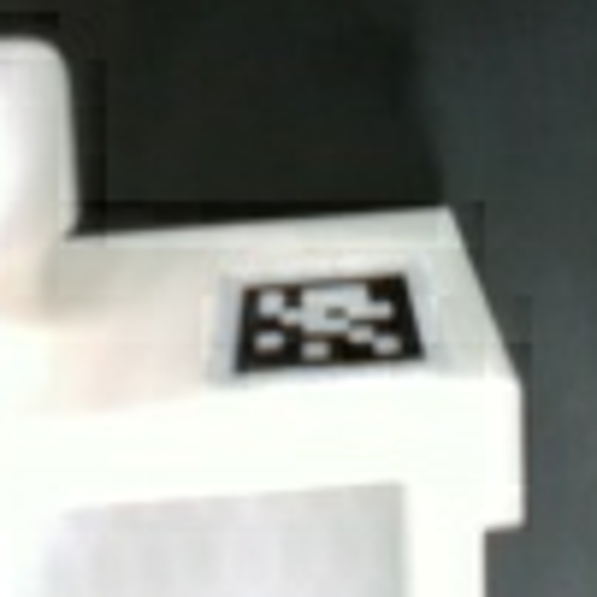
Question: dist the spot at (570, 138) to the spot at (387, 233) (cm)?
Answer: About 2.7 cm.

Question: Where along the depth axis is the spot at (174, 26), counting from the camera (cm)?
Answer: About 12.4 cm.

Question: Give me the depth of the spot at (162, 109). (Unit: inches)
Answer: About 5.0 in.

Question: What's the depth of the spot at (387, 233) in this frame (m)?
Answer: About 0.123 m.

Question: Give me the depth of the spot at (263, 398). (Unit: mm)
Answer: About 91 mm.

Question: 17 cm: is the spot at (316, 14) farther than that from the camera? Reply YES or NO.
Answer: NO.

